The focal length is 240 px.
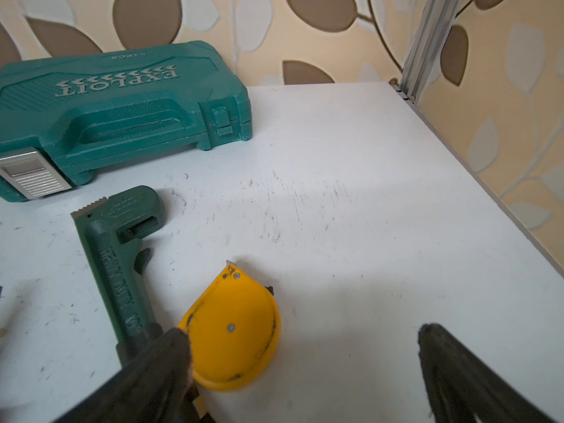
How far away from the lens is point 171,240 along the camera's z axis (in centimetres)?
21.0

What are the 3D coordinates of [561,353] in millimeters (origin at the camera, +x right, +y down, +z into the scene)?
(192, 92, 149)

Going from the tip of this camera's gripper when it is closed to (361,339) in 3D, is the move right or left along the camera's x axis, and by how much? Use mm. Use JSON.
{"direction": "right", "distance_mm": 46}

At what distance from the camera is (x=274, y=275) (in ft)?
0.621

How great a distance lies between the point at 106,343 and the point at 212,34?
37.7 centimetres

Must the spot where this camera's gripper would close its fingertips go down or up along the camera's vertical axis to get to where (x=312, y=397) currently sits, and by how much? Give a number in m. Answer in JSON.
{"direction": "down", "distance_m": 0.053}

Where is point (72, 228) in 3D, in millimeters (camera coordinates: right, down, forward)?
(-179, 13, 219)

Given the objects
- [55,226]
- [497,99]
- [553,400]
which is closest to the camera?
[553,400]

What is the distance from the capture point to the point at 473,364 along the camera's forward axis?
0.067 metres

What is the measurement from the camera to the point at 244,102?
10.37 inches

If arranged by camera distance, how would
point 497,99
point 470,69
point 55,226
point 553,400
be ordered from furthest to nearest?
point 470,69 > point 497,99 > point 55,226 > point 553,400

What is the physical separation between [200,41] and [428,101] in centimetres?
37.4

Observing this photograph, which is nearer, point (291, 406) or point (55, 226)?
point (291, 406)

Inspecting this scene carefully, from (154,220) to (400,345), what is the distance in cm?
21.2

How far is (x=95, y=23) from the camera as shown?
343mm

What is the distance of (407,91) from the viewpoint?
1.377 feet

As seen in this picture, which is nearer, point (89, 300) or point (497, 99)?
point (89, 300)

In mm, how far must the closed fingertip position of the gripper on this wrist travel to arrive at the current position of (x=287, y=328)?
74

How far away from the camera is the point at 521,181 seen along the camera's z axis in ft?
0.846

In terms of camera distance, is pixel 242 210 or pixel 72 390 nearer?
pixel 72 390

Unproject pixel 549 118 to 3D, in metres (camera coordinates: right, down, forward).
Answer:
(0.284, -0.092, 0.227)

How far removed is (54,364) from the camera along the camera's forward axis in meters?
0.156

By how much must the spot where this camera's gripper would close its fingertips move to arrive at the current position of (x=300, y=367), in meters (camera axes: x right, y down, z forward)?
(0.004, 0.042, 0.054)

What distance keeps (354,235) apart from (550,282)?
0.164m

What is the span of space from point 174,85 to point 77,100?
9.0cm

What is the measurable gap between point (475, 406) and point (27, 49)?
56.5 centimetres

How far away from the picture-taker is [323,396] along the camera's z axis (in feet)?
0.458
